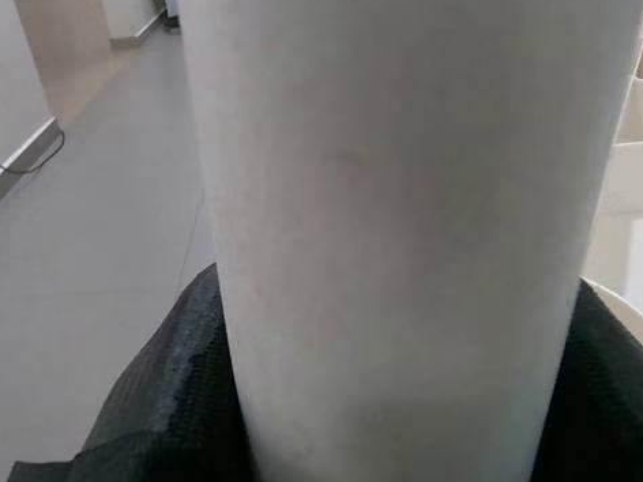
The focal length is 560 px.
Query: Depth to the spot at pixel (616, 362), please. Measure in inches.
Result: 2.5 inches.
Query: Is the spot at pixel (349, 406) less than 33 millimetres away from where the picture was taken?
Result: No.
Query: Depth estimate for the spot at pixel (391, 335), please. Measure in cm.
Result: 5.3 centimetres.
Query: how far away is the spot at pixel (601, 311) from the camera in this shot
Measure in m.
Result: 0.070 metres.
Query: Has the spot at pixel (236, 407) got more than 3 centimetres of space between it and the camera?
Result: Yes.
